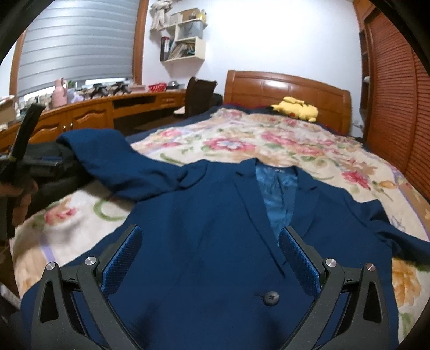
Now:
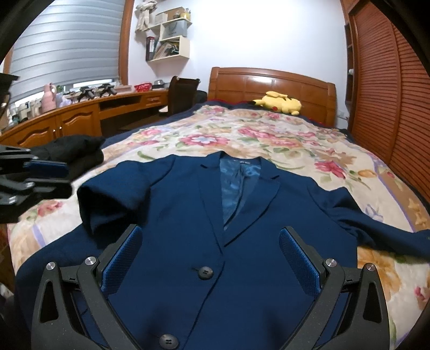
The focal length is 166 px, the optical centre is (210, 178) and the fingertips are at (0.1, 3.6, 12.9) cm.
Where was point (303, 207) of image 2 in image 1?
[345, 219]
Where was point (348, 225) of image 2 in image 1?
[385, 237]
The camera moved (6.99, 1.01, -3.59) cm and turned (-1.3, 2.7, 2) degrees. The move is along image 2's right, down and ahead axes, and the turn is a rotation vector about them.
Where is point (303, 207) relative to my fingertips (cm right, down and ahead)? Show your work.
In image 1: (345, 219)
Lens distortion: too large to triangulate
Estimated depth ~ 28.9 cm
Right of the camera ~ 18.7 cm
Down from the camera ~ 5.6 cm
From the fingertips = (right, down, depth) - fingertips = (18.7, 5.6, 28.9) - (0.1, 3.6, 12.9) = (18.6, 2.0, 16.0) cm
Between the fingers? no
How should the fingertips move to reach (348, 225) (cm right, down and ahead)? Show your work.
In image 1: (385, 237)
Lens distortion: too large to triangulate
Estimated depth ~ 21.0 cm
Right of the camera ~ 24.9 cm
Down from the camera ~ 8.3 cm
From the fingertips = (right, down, depth) - fingertips = (24.9, 8.3, 21.0) - (0.1, 3.6, 12.9) = (24.8, 4.7, 8.1) cm
Between the fingers? no
